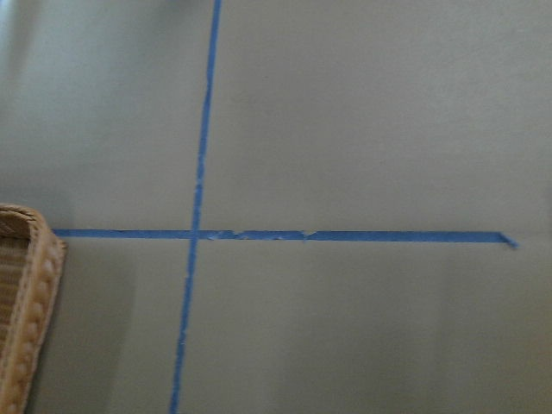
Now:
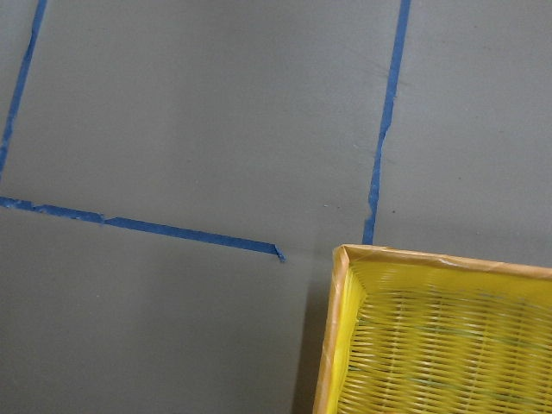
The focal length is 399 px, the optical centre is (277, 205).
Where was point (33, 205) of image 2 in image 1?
[234, 233]
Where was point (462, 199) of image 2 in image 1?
out of view
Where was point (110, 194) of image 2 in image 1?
[307, 210]
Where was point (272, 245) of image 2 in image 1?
[497, 233]
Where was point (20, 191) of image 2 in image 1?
[220, 222]
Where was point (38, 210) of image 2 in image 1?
[240, 237]
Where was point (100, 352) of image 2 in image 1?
[328, 372]
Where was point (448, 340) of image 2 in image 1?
out of view
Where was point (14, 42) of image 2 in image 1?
[192, 92]
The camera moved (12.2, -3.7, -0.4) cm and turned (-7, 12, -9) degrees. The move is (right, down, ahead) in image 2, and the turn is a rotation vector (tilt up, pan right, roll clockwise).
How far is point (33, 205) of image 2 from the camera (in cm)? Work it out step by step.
Match in image 1: (234, 233)
Lens distortion: small
Corrected for the turn = (234, 233) rotated by (7, -12, 9) degrees = (146, 170)
Disparity in x = 146 - 33 = 113 px
Pixels from centre = 146 - 277 = -131 px
Depth = (focal length * move right - pixels from centre * move ahead) / disparity = (399 * 12.2 - (-131) * (-0.4)) / 113 = (4867.8 - 52.4) / 113 = 4815.4 / 113 = 42.6 cm
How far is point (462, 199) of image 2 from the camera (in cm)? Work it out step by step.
Match in image 1: out of view, so can't triangulate
Depth: about 39.8 cm
